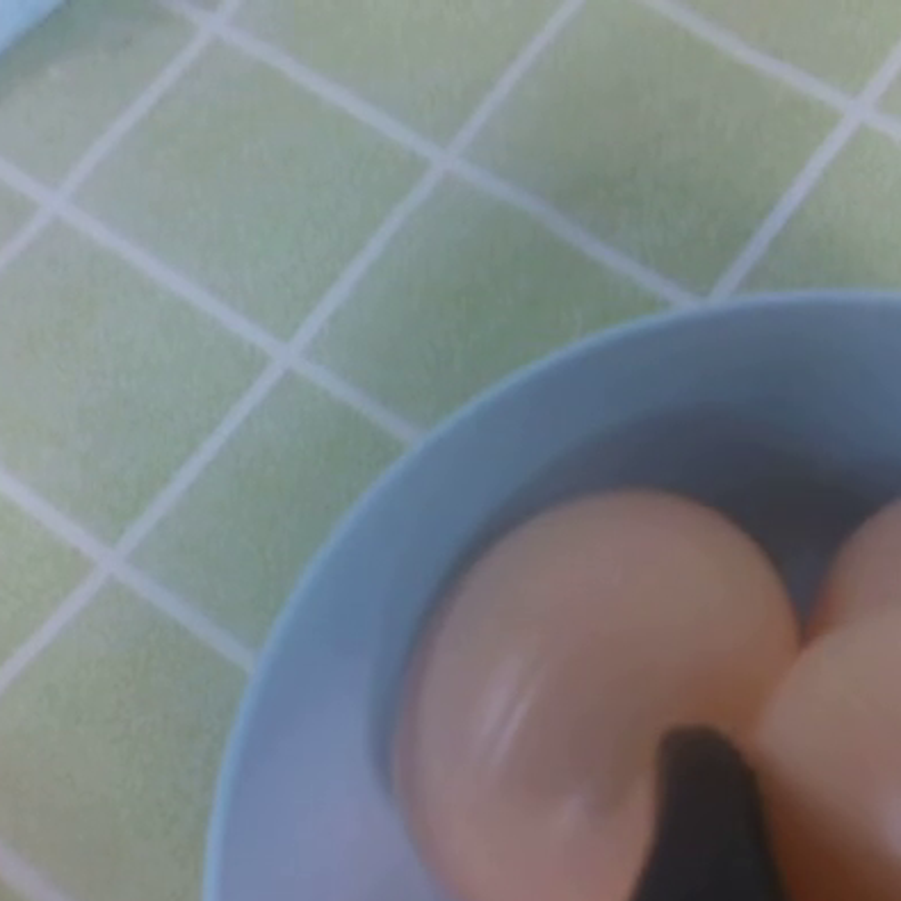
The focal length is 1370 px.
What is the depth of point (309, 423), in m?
0.216
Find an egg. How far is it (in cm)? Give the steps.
Location: (628, 617)
Edges: (447, 890), (699, 507)
Apparent size = √((699 - 447)² + (890 - 507)²) = 458 px
Real size ≈ 5.3 cm
Depth = focal length · real size / apparent size = 1370 · 5.3 / 458 = 15.9 cm
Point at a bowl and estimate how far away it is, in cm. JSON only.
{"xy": [794, 411], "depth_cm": 16.8}
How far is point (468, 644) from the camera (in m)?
0.154
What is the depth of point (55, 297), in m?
0.231
